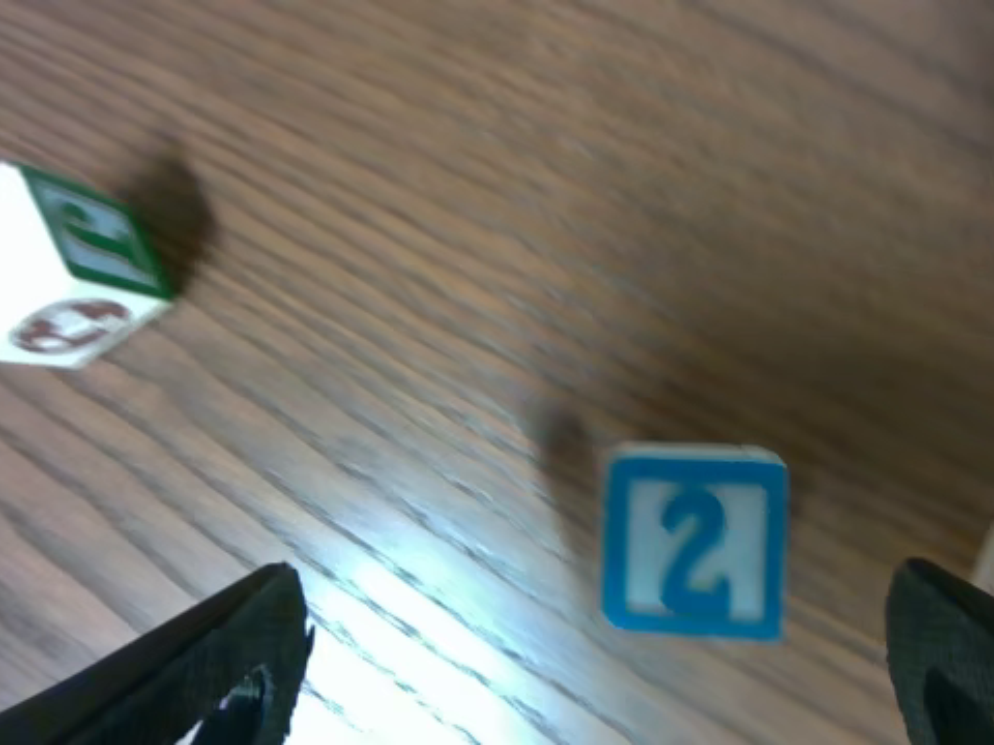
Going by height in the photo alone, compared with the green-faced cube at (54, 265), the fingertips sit lower.
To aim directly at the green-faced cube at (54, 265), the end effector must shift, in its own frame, up.
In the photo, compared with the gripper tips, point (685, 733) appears lower.
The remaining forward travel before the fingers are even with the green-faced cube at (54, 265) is 2.3 inches.
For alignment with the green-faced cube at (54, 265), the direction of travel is left.
